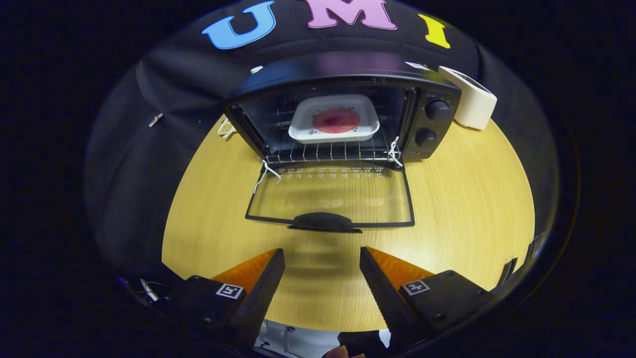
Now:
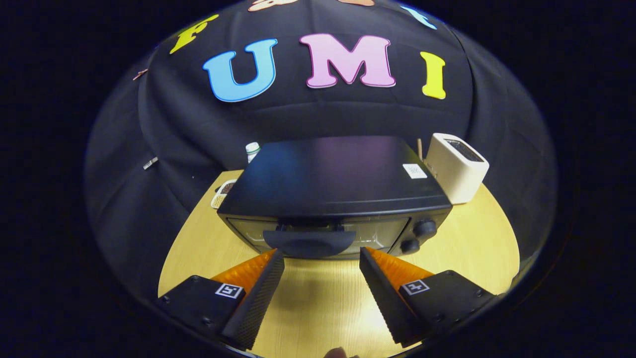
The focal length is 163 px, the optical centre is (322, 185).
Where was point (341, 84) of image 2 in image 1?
[342, 24]
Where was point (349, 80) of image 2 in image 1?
[349, 22]
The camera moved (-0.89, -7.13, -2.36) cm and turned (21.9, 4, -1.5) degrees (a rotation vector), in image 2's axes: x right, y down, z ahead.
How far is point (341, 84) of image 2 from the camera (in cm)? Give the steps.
Match in image 1: (342, 24)
Lens distortion: too large to triangulate
Depth by eye ~ 55.0 cm
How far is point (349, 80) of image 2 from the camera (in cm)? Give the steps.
Match in image 1: (349, 22)
Lens distortion: too large to triangulate
Depth by eye ~ 53.6 cm
